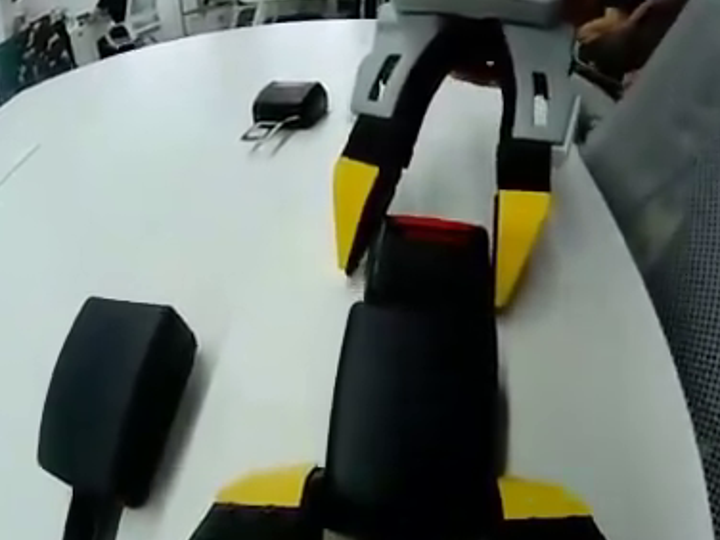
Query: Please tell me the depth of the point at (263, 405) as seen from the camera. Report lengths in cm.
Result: 13.7 centimeters
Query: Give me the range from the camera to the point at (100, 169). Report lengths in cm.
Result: 26.8 centimeters
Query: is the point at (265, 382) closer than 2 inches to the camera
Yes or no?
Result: no
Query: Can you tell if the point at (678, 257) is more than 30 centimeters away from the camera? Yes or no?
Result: no
